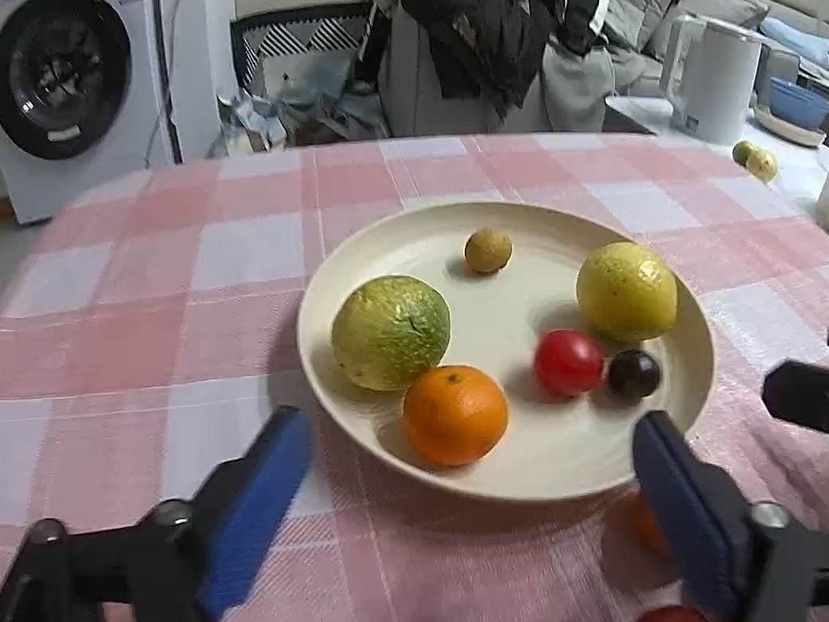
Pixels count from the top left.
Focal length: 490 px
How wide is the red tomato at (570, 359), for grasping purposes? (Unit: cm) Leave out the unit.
3
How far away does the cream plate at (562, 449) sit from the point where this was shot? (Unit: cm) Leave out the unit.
19
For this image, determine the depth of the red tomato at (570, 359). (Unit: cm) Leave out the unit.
20
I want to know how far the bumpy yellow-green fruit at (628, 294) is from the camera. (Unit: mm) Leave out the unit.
215
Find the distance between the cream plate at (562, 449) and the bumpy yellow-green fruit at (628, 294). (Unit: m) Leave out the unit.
0.08
